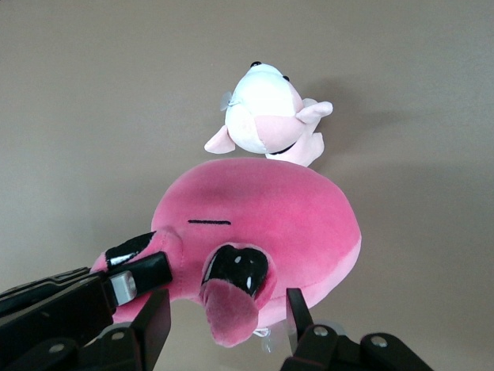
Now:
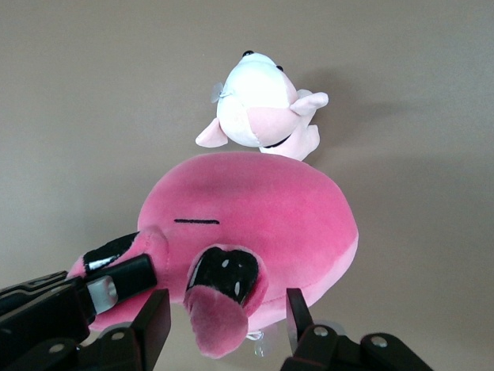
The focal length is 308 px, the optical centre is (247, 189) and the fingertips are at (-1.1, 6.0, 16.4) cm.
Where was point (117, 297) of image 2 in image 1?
[136, 291]
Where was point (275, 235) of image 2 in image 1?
[283, 236]
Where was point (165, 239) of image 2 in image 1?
[179, 238]
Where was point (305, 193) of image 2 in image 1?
[311, 197]
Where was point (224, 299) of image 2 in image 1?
[237, 291]
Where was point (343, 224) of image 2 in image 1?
[347, 227]
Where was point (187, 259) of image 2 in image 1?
[201, 257]
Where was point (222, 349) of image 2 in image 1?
[235, 338]
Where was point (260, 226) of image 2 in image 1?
[268, 227]
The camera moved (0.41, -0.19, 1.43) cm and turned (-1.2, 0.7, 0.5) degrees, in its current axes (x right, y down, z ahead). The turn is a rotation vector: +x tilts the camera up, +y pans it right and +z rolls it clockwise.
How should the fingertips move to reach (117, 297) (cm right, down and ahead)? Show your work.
In image 1: (136, 291)
Lens distortion: small
Without the rotation = (136, 291) rotated by (1.2, -0.7, -0.5) degrees = (133, 285)
Shift in x = 133 - 117 = 16 px
Pixels from centre = 133 - 247 = -114 px
Depth = (focal length * move right - pixels from centre * move ahead) / shift = (308 * 0.41 - (-114) * 1.43) / 16 = (126.28 - (-163.02)) / 16 = 289.3 / 16 = 18.1 cm
Right of the camera = (x - centre x) * depth / focal length = (117 - 247) * 18.1 / 308 = -7.6 cm
Down from the camera = (y - centre y) * depth / focal length = (297 - 189) * 18.1 / 308 = 6.3 cm
From the fingertips = (right, down, depth) - fingertips = (-7.6, 6.3, 18.1) - (-1.1, 6.0, 16.4) = (-6.5, 0.3, 1.7) cm
Between the fingers? no
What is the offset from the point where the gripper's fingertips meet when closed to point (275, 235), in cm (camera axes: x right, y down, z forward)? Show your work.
In image 1: (283, 236)
Lens distortion: small
Without the rotation = (283, 236) rotated by (1.2, -0.7, -0.5) degrees = (279, 229)
Shift in y = 229 - 235 = -6 px, too small to triangulate
Estimated depth: about 19.6 cm
Right of the camera = (x - centre x) * depth / focal length = (275 - 247) * 19.6 / 308 = 1.8 cm
Down from the camera = (y - centre y) * depth / focal length = (235 - 189) * 19.6 / 308 = 2.9 cm
From the fingertips = (right, down, depth) - fingertips = (1.8, 2.9, 19.6) - (-1.1, 6.0, 16.4) = (2.9, -3.1, 3.2) cm
Between the fingers? no
